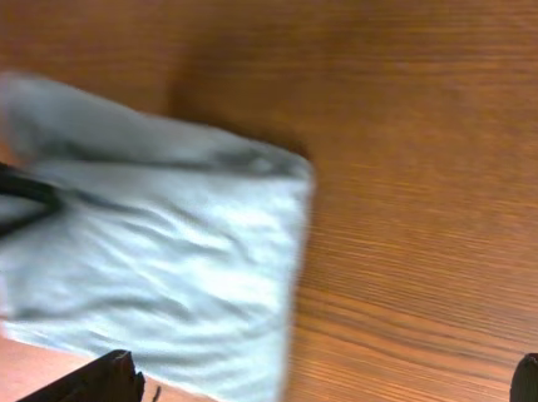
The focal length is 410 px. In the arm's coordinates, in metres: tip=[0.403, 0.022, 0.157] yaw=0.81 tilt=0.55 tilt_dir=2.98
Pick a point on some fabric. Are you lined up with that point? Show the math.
Fabric: pixel (154, 274)
Spot straight below the gripper: (414, 285)
Offset right in the image ≈ -0.185 m
Offset up in the image ≈ 0.001 m
Image right, in the arm's axes = (cos(yaw), sin(yaw)) = (cos(0.81), sin(0.81)) = (0.689, 0.724)
Image up, in the arm's axes = (-sin(yaw), cos(yaw)) = (-0.724, 0.689)
Move = offset right × image right + offset up × image up = -0.185 × (0.689, 0.724) + 0.001 × (-0.724, 0.689) = (-0.128, -0.133) m
New position = tip + move = (0.403, 0.022) + (-0.128, -0.133) = (0.275, -0.111) m
Distance to move = √((-0.128)² + (-0.133)²) = 0.185 m
Lined up (within 0.02 m)? 0.185 ≥ 0.02, so no
